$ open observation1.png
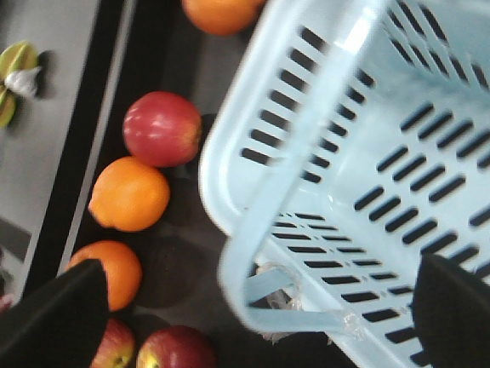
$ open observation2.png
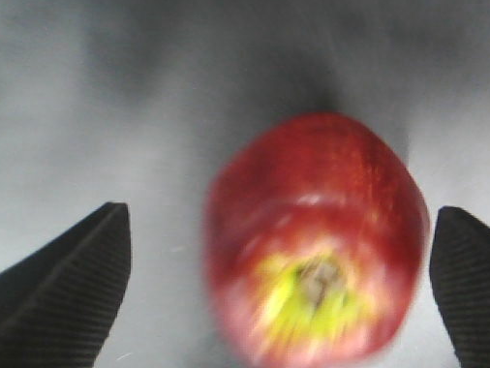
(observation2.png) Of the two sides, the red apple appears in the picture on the right.
